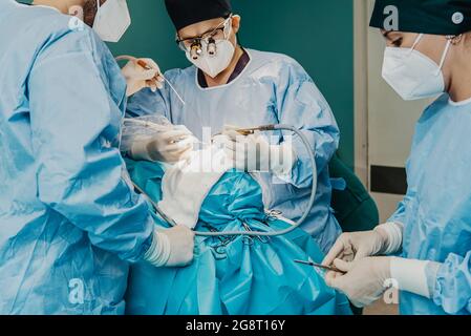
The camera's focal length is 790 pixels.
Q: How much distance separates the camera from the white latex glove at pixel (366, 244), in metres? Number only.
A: 1.76
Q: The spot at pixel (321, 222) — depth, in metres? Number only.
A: 1.99
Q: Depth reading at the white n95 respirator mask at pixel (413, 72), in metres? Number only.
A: 1.64
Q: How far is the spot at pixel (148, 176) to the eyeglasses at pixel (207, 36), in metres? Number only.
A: 0.39
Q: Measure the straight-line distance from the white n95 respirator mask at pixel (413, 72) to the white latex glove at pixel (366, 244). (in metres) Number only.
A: 0.40
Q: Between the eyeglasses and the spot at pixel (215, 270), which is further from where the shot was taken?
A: eyeglasses
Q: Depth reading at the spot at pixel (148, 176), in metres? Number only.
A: 1.86
